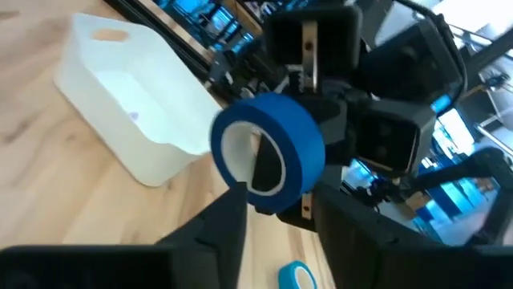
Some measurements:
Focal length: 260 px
Operator: How big is the sideways gap from the hand to the blue tape roll at pixel (269, 113), and which way?
Robot: left by 0.2 inches
Operator: How big a vertical shift, in the gripper frame, aims the gripper at the white bin at pixel (125, 80)?
Robot: up by 0.7 inches
Operator: How far ahead of the fingertips is the white bin at pixel (125, 80), measured along the gripper's pointing direction?
Robot: 11.6 inches
Operator: Determine the left-right offset of the white bin at pixel (125, 80) from the fingertips.
Robot: left by 8.2 inches
Operator: Distance of the blue tape roll at pixel (269, 113) from the lens?
Robot: 5.1 inches
